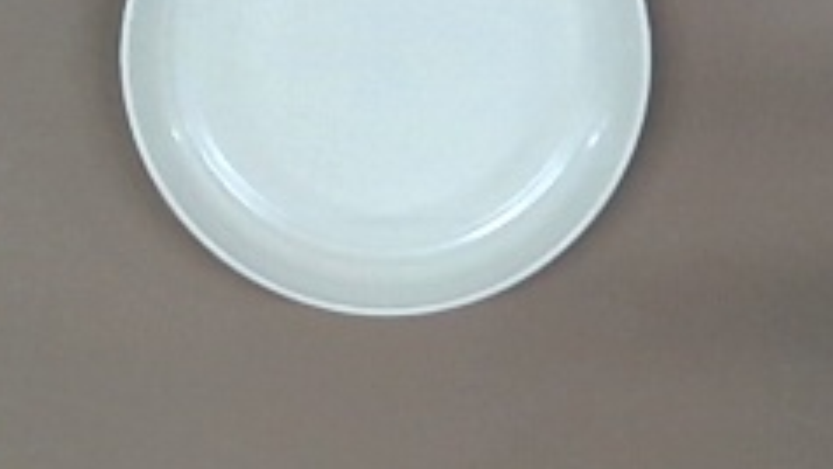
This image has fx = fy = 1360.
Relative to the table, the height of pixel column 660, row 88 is 0.00 m.
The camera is 0.53 m above the table.
